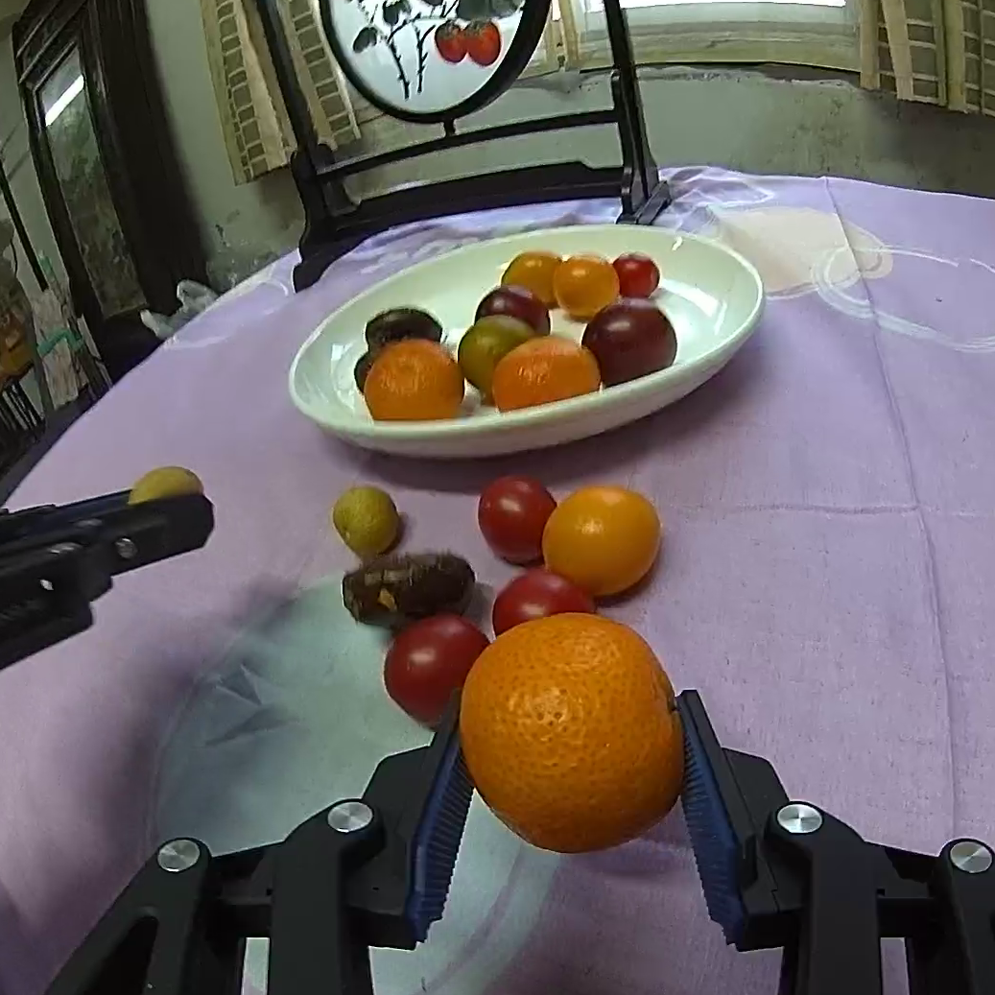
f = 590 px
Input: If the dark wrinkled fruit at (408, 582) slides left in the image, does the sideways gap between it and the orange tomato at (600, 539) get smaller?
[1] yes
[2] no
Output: 2
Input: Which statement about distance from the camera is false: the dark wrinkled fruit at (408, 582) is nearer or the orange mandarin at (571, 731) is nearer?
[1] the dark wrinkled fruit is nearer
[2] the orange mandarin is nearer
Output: 1
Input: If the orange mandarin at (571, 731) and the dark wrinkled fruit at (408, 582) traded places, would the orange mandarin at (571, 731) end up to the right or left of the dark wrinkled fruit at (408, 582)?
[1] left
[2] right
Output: 1
